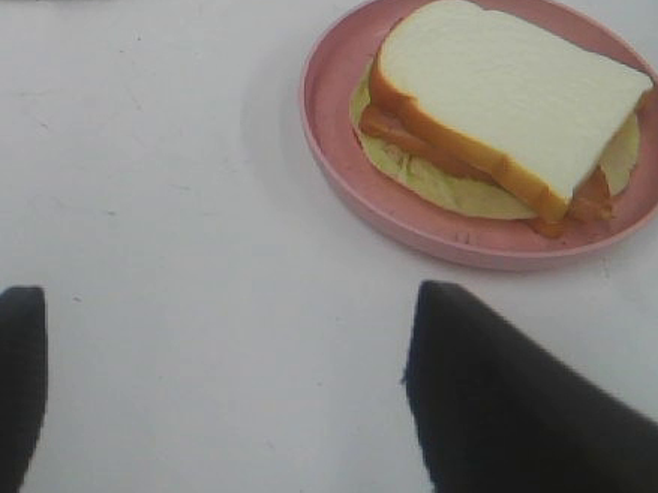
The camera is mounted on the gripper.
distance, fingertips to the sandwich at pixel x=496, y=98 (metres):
0.312
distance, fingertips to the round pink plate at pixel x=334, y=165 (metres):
0.310
